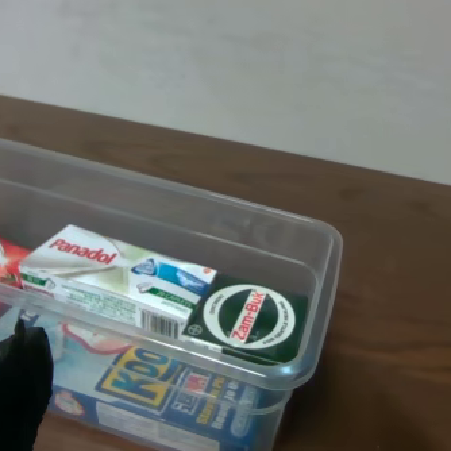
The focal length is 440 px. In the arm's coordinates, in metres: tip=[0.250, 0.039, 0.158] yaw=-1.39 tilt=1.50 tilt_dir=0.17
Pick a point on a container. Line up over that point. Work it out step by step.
Container: pixel (20, 189)
Going straight down, the gripper lands: below the picture
Gap right in the picture ~ -0.182 m
Gap up in the picture ~ 0.229 m
Picture right, in the arm's axes = (cos(yaw), sin(yaw)) = (cos(-1.39), sin(-1.39)) = (0.180, -0.984)
Picture up, in the arm's axes = (-sin(yaw), cos(yaw)) = (0.984, 0.180)
Move = gap right * picture right + gap up * picture up = -0.182 * (0.180, -0.984) + 0.229 * (0.984, 0.180) = (0.193, 0.220) m
New position = tip + move = (0.250, 0.039) + (0.193, 0.220) = (0.443, 0.259) m
Distance to move = sqrt(0.193**2 + 0.220**2) = 0.293 m
Already lined up (within 0.02 m)? 0.293 >= 0.02, so no
